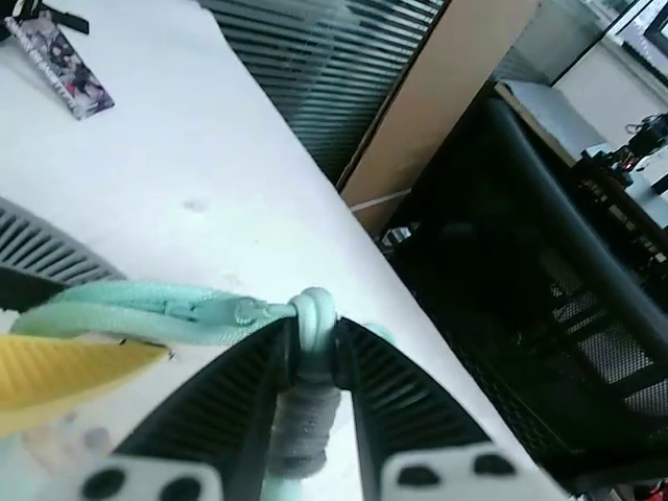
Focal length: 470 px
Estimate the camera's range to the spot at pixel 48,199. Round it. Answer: Approx. 40 centimeters
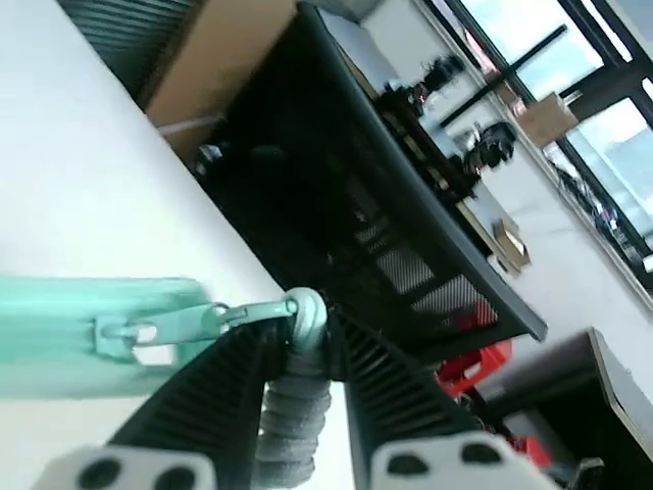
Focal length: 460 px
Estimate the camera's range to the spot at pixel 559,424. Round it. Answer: Approx. 221 centimeters
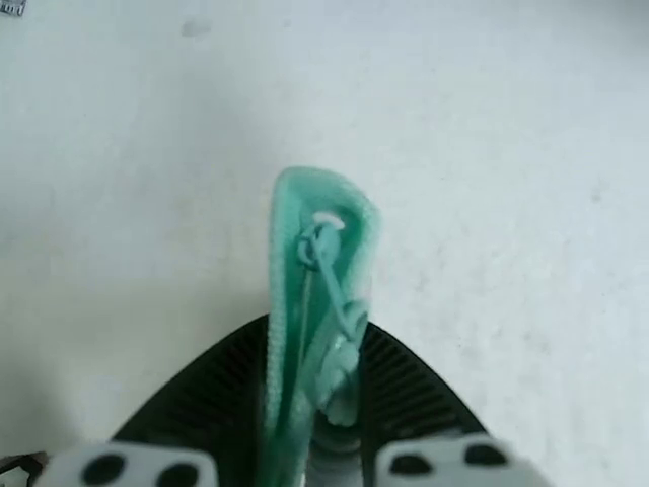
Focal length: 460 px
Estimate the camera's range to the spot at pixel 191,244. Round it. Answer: Approx. 32 centimeters
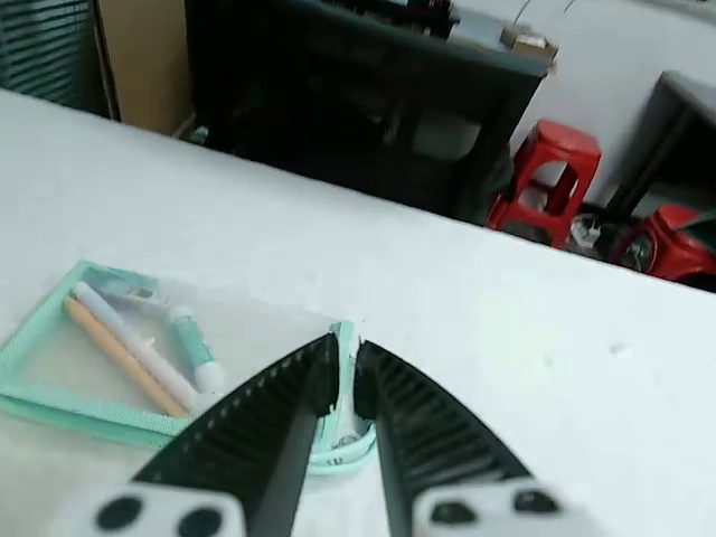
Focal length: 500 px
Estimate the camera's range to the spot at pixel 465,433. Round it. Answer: Approx. 10 centimeters
